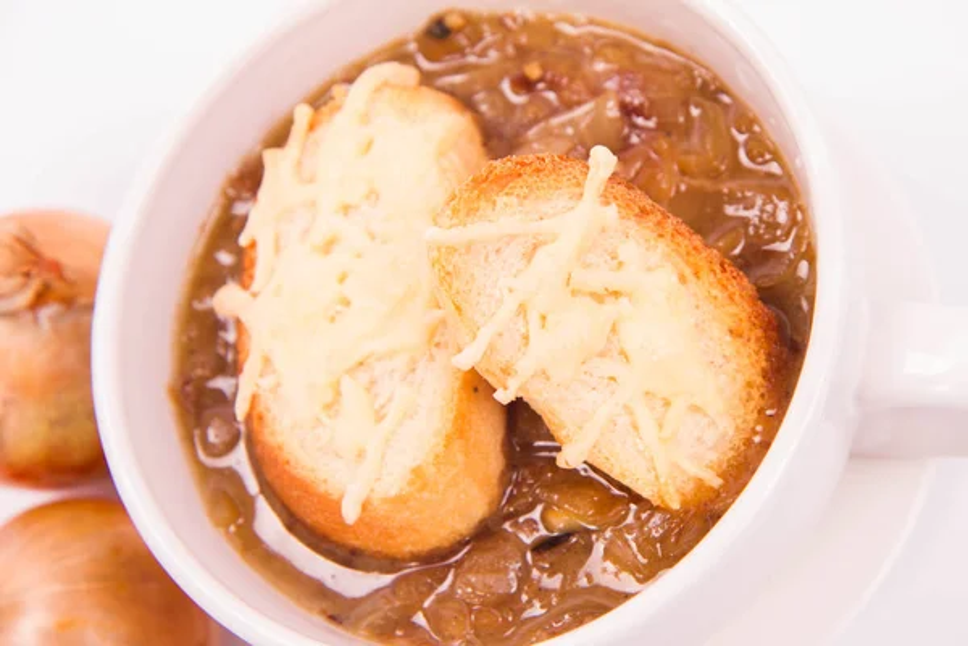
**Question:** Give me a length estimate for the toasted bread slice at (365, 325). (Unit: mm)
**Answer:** 76mm

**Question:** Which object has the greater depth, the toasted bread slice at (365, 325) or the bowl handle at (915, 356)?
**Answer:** the toasted bread slice

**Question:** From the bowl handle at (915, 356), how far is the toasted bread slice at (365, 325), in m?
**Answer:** 0.087m

